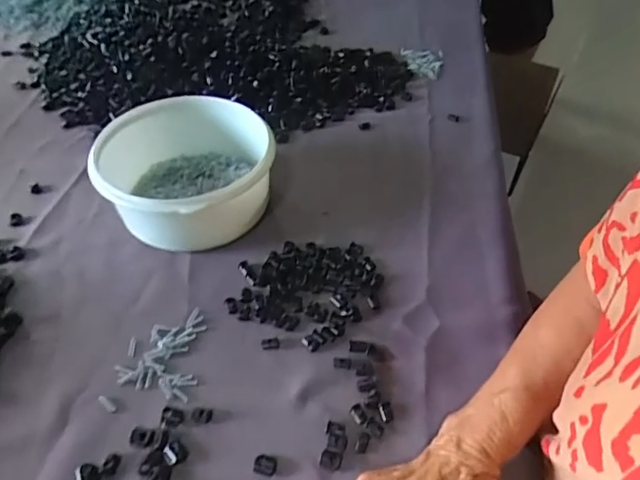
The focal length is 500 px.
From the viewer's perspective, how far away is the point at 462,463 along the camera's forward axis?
0.292 meters

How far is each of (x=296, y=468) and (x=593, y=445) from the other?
19.7 centimetres

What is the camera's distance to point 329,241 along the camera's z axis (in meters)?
0.484

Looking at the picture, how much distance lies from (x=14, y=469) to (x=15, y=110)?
18.13 inches

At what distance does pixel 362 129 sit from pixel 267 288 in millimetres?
261

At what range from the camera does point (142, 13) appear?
2.139 feet

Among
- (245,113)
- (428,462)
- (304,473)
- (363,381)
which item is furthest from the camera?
(245,113)

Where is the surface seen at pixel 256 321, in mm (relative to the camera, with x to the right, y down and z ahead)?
(-53, 69, 425)

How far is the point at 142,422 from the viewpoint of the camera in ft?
1.200

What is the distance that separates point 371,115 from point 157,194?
0.278 m

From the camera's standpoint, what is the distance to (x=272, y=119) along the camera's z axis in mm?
607

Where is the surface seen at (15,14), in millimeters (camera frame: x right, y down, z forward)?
(-450, -336, 769)

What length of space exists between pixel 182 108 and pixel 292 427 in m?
0.333

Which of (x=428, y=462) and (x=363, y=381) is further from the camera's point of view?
(x=363, y=381)

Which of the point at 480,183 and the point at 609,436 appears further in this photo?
the point at 480,183

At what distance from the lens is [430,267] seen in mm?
469

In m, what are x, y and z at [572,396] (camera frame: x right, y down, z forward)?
(0.132, 0.082, 0.250)

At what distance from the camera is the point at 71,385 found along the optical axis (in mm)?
390

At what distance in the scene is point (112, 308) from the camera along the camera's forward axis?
0.439 metres

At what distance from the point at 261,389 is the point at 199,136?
286 mm

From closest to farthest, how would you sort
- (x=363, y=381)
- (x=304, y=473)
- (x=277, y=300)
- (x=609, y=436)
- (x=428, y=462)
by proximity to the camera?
(x=609, y=436) < (x=428, y=462) < (x=304, y=473) < (x=363, y=381) < (x=277, y=300)

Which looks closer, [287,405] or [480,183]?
[287,405]

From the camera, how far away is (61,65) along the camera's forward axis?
65.1 centimetres
